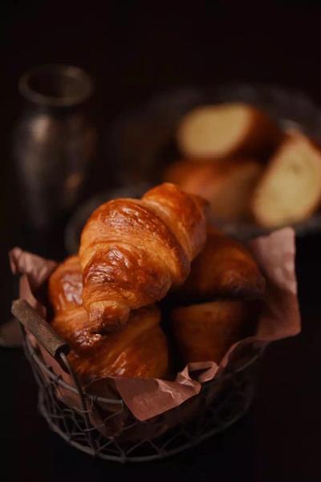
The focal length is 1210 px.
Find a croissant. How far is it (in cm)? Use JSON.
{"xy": [137, 252], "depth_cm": 99.1}
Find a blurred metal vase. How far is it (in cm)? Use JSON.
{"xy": [53, 141], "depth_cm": 131.3}
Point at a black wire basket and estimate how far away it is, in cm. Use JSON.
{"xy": [116, 413], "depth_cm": 98.5}
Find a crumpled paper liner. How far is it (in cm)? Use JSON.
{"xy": [193, 374], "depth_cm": 101.5}
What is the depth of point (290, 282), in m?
1.089
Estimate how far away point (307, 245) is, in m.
1.321
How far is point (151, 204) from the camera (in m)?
1.031
